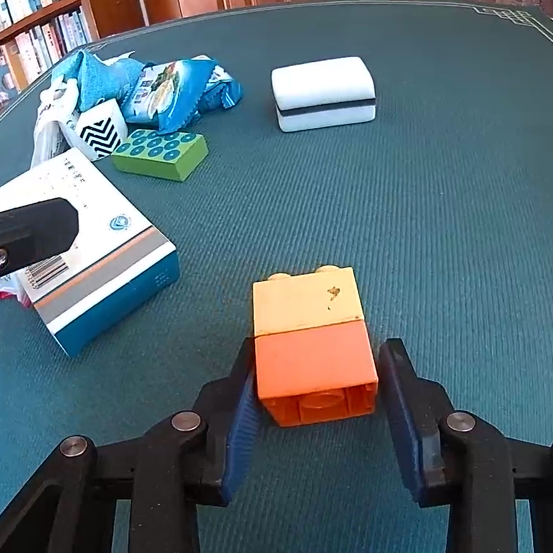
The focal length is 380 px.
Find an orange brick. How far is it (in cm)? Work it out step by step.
Pixel: (318, 372)
Opposite edges: (256, 384), (374, 365)
Apparent size = √((374 - 256)² + (384 - 365)²) = 120 px
Real size ≈ 3.2 cm
Depth = focal length · real size / apparent size = 380 · 3.2 / 120 = 10.1 cm
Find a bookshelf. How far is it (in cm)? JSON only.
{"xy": [107, 5], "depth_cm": 74.3}
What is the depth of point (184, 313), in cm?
14.9
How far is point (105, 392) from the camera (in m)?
0.127
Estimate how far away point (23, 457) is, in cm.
10.5
